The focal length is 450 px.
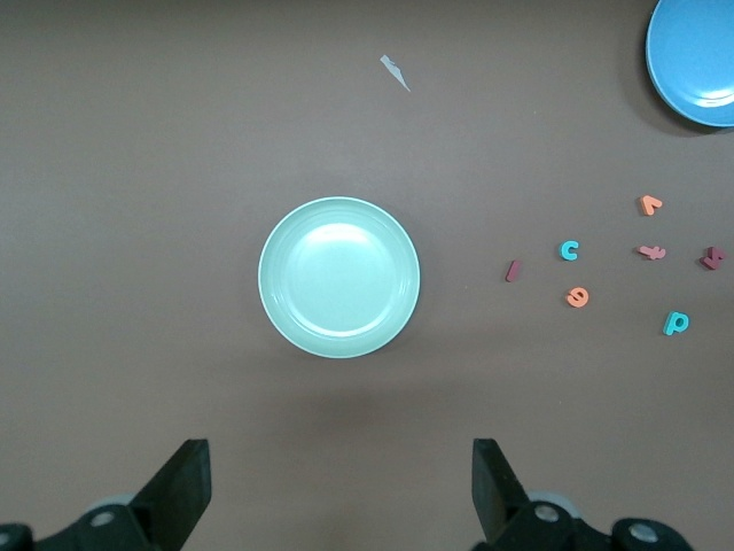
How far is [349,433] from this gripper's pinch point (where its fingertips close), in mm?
438

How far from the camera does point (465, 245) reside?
0.565 metres

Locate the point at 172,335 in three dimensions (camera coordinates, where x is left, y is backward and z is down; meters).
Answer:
(0.255, -0.569, 0.071)

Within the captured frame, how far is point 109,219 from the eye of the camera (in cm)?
55.8

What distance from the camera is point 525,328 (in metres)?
0.573

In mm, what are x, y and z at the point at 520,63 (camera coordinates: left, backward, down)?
(-186, -550, -270)

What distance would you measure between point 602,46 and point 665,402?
1.526 feet

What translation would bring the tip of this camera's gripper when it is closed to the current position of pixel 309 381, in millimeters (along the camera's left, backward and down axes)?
(69, -411, 69)

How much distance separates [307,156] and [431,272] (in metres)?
0.213

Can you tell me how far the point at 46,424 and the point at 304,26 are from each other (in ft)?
1.990

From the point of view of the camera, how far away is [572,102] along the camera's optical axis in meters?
0.554

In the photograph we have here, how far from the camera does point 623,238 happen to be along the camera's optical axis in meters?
0.567

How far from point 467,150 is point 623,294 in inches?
10.79

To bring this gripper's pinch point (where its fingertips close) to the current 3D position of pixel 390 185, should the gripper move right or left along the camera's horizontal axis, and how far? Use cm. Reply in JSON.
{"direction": "right", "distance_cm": 3.5}

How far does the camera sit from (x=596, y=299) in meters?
0.571

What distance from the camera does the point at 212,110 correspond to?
550mm

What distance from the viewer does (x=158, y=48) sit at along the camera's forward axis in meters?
0.544

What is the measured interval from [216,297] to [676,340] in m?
0.599

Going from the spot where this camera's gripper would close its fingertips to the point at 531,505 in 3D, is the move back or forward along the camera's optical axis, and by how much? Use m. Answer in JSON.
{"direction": "back", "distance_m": 0.058}

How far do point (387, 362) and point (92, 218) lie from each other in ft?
1.366

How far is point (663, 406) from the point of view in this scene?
1.910ft

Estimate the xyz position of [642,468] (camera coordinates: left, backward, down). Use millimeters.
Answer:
(-363, -588, 251)
